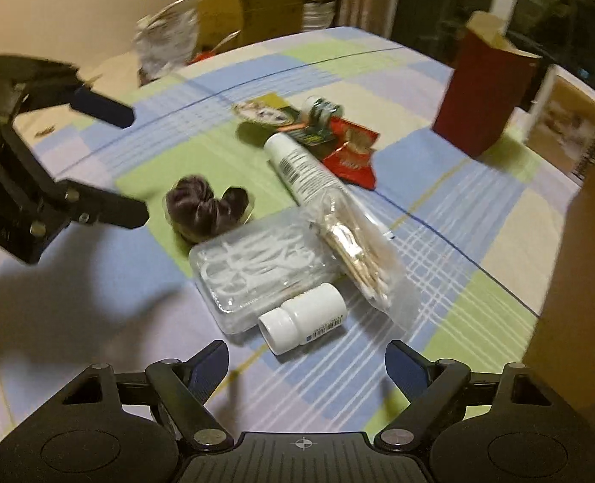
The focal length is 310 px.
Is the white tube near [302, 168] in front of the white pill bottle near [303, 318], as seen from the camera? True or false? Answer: False.
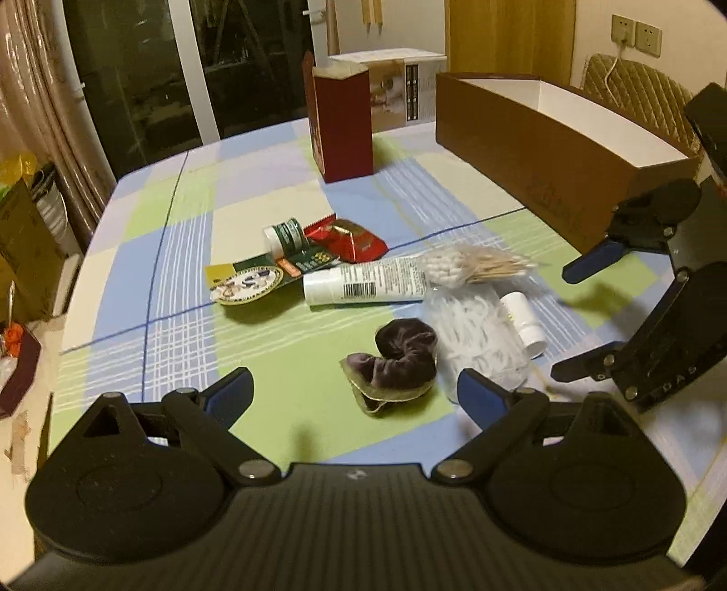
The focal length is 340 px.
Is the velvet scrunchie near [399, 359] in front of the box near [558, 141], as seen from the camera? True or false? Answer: True.
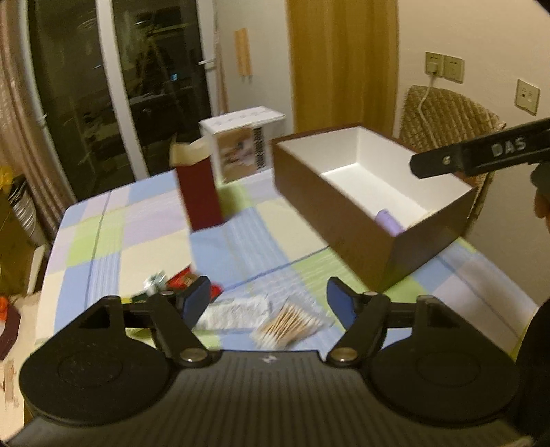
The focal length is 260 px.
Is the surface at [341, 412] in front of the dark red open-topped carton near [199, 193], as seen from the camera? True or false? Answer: True.
